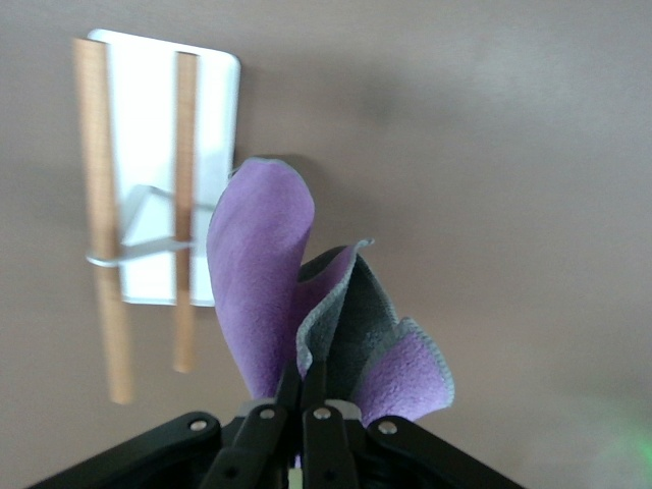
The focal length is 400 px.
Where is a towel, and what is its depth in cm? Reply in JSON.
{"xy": [324, 310], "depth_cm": 14.9}
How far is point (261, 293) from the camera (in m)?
0.170
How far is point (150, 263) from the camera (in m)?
0.375
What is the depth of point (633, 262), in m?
0.499
